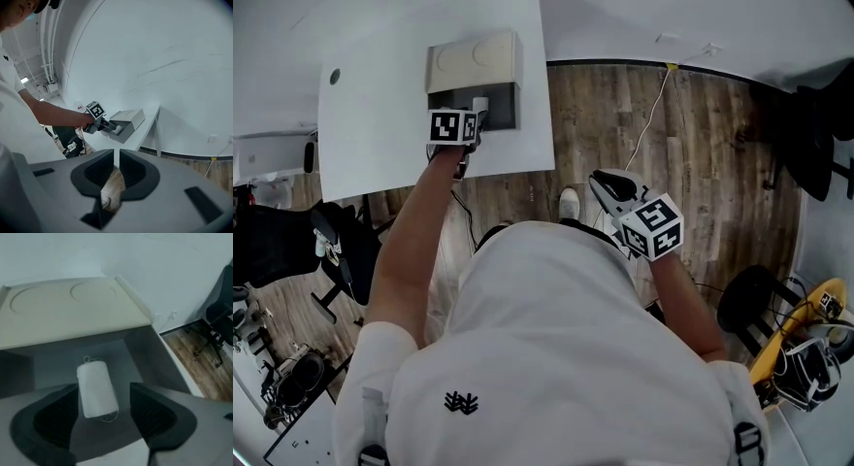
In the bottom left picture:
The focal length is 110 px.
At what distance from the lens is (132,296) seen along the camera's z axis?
173 millimetres

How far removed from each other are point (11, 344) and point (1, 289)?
109 millimetres

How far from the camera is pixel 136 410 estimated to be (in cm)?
9.4

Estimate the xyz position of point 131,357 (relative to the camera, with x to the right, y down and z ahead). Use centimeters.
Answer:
(2.5, 1.4, 19.2)

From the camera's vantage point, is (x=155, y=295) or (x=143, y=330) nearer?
(x=143, y=330)

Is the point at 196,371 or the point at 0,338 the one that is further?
the point at 196,371

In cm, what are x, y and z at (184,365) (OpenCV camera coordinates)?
(71.2, 18.7, 113.8)

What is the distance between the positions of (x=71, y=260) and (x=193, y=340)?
160.2 cm

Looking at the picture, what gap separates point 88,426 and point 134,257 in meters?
0.530

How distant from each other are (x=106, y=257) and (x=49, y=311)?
340mm

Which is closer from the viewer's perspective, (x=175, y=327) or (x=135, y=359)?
(x=135, y=359)

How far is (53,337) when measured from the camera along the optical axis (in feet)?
0.358

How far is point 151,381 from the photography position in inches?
7.13

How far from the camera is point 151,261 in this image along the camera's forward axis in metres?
0.416

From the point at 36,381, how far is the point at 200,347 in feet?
5.583

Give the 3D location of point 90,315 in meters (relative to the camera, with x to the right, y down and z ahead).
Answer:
(-0.033, -0.042, 0.136)

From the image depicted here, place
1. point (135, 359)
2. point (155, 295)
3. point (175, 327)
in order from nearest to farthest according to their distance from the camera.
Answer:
1. point (135, 359)
2. point (155, 295)
3. point (175, 327)

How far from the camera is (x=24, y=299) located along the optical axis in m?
0.126

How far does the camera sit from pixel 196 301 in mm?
1003

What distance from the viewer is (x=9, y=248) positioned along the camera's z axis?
6.02 inches

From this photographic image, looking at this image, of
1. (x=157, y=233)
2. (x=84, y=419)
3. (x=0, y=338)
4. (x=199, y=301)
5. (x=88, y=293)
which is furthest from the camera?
(x=199, y=301)

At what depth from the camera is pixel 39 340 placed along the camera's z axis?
10.3 cm

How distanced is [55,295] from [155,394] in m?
0.173
